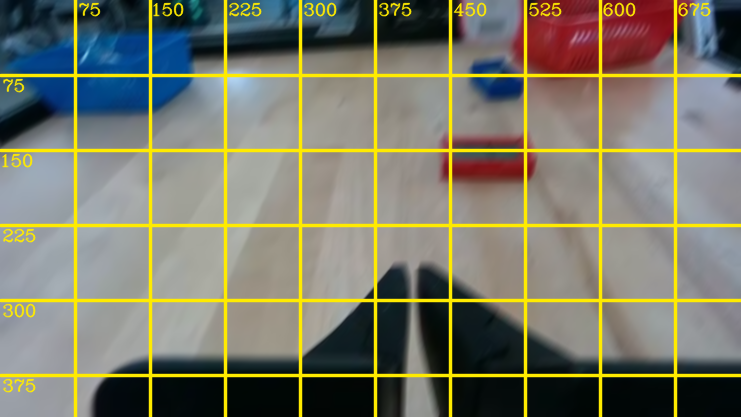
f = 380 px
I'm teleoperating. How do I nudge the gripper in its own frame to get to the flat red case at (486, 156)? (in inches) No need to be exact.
3 inches to the right; 0 inches up; 6 inches forward.
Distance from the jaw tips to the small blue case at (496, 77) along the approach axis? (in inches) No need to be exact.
12 inches.
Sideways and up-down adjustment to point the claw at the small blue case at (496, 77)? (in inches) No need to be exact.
4 inches to the right; 2 inches up.
